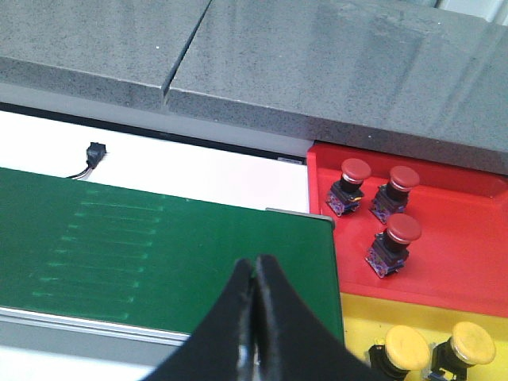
To drag the yellow button near (406, 347) across to the red button near (405, 229), does it go up or down in the image?
Answer: Up.
Say right or left: where are the gripper jaws relative to the yellow button near (406, 347) in the photo?
Answer: Left.
Which direction in the image should the red button near (405, 229) move to be in line with the gripper? Say right or left.
Answer: Left.
which way from the yellow tray near (369, 317) is the gripper in the image, left or right?
Answer: Left.
Should the gripper be moved down or up in the picture so that it moves toward the yellow tray near (369, 317)?
Answer: Down.
